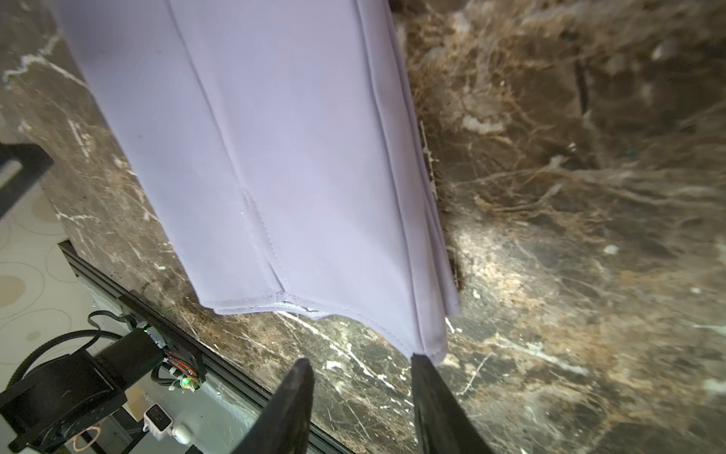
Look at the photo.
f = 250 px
**Report the depth value at the surface at column 607, row 133. (Unit: cm) Tell me briefly.**
It's 8.8 centimetres away.

**How far is the surface at column 636, row 219 from where the picture was taken in cm? Tell me briefly.**
Depth: 9.4 centimetres.

**Farther one, the surface at column 272, row 382 or the surface at column 255, row 158? Tell me briefly.**
The surface at column 272, row 382, by depth.

**How far would I have to move to get from the surface at column 209, row 52 to the surface at column 455, row 358 in a straight line in cm? Tell me briefly.**
roughly 21.4 centimetres

**More than 30 centimetres between the camera and the surface at column 209, row 52? Reply YES or NO.**
NO.

